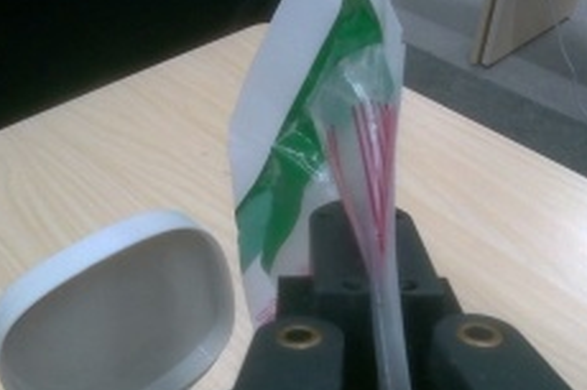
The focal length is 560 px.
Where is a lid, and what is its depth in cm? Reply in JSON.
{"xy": [113, 322], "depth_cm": 17.0}
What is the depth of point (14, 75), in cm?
76.5
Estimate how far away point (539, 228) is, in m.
0.409
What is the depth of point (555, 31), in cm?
206.6
